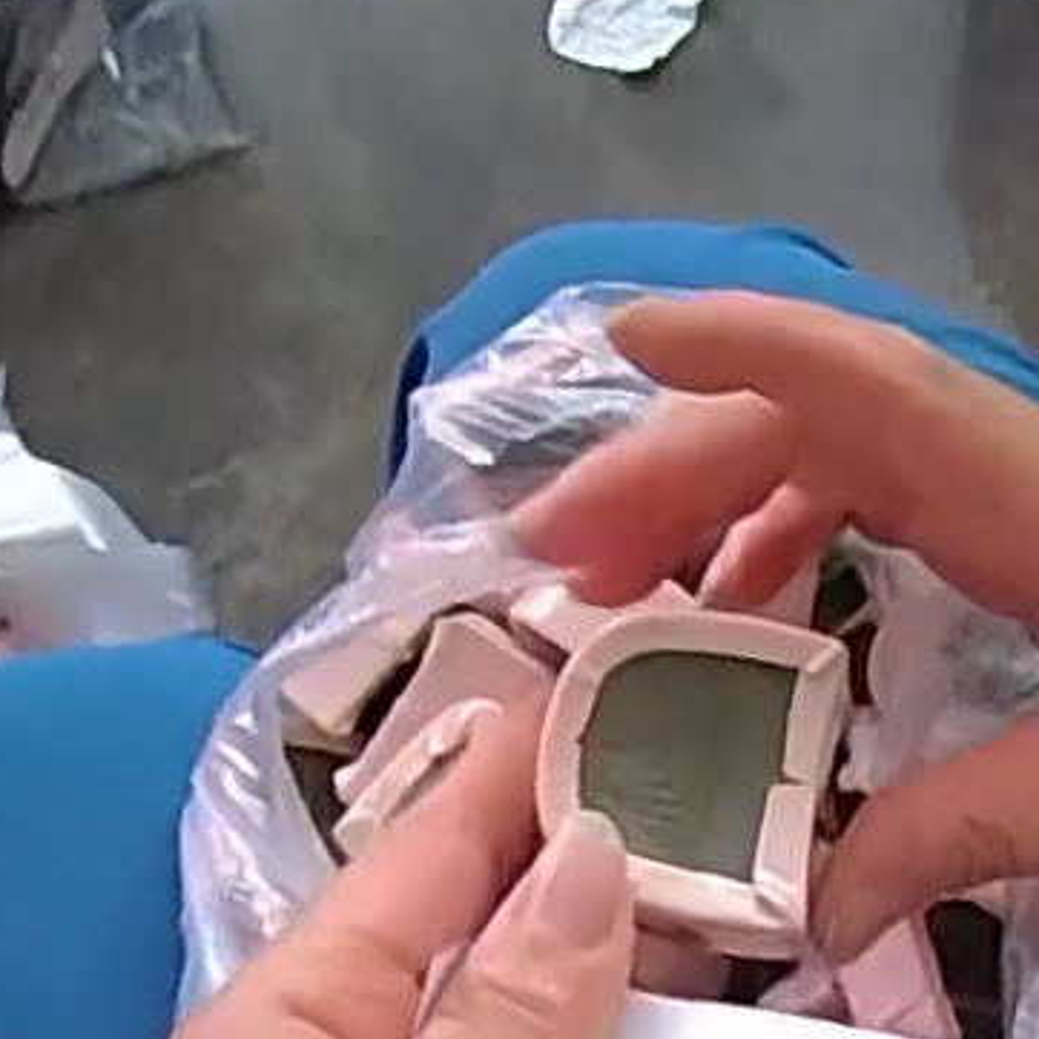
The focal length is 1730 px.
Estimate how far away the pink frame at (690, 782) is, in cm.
25.1
